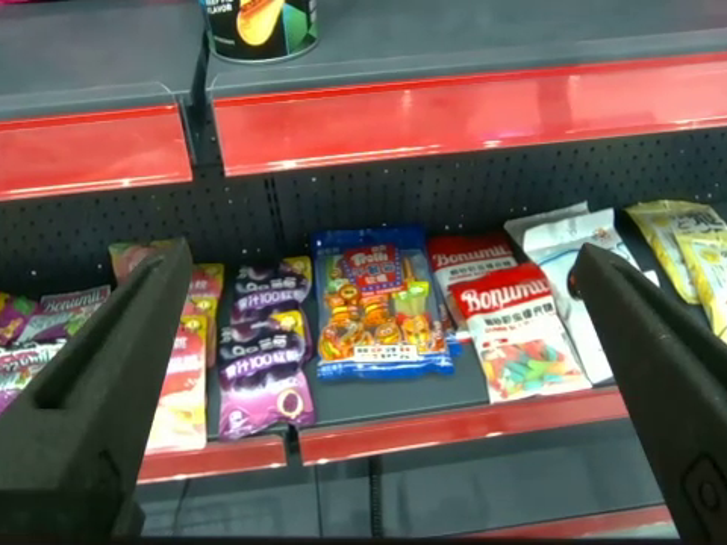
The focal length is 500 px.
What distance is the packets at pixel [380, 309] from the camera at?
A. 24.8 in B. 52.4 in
A
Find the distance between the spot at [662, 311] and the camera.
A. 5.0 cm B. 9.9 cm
B
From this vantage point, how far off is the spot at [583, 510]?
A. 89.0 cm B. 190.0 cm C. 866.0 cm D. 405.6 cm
A
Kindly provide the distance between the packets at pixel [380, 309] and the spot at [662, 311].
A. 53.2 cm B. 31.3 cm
A
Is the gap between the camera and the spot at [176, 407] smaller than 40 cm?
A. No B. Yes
A
